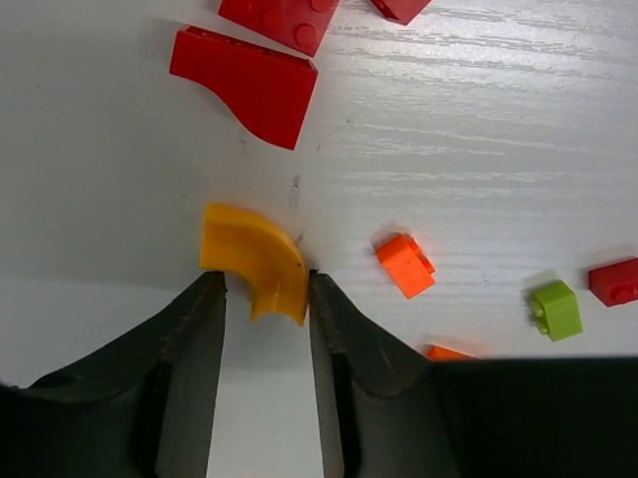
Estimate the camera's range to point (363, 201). ~5.6 in.
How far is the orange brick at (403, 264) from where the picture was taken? ~5.8 in.
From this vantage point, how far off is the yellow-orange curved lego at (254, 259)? ~5.7 in.
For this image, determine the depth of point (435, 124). ~5.3 in.
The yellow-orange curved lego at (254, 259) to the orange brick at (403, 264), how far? ~1.7 in.
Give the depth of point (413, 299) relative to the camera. ~6.3 in.
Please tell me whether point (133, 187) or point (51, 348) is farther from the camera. Point (51, 348).
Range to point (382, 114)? ~5.2 in.
